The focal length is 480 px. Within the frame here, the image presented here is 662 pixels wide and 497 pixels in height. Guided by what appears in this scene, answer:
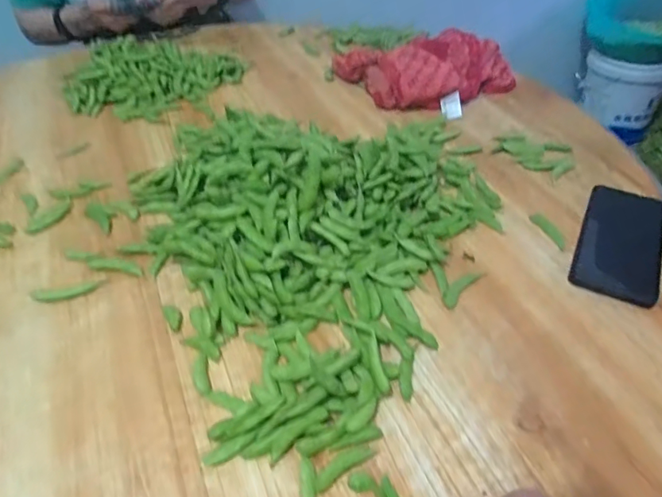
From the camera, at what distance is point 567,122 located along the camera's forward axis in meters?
0.646

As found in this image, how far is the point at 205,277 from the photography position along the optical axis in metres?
0.467

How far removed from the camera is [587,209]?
0.506 meters

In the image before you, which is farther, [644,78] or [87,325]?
[644,78]

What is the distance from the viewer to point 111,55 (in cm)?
78.2

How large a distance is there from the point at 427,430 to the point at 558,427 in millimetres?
97

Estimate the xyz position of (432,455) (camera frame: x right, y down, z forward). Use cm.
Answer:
(7.5, 15.1, 34.3)

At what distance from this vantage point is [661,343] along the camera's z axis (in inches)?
15.29

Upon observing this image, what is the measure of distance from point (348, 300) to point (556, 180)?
1.014 ft

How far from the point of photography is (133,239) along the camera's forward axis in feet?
1.786

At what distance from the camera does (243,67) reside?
0.826 m

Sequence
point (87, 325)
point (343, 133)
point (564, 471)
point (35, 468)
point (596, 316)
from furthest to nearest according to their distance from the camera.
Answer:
point (343, 133), point (87, 325), point (596, 316), point (35, 468), point (564, 471)

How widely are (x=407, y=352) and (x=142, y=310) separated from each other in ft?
0.841

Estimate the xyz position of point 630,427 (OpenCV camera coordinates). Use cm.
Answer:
(22.2, 13.3, 34.0)

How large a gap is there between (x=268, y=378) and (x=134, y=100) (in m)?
0.548

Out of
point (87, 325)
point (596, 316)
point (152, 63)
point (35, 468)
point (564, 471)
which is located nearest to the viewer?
point (564, 471)

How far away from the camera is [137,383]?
1.359 ft

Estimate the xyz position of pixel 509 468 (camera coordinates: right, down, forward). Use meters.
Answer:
(0.126, 0.156, 0.330)

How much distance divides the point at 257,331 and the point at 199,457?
11.3 centimetres

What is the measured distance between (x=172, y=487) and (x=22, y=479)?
0.113m

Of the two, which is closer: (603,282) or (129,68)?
(603,282)

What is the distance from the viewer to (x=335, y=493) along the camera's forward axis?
33.1 cm

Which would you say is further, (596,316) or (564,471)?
(596,316)
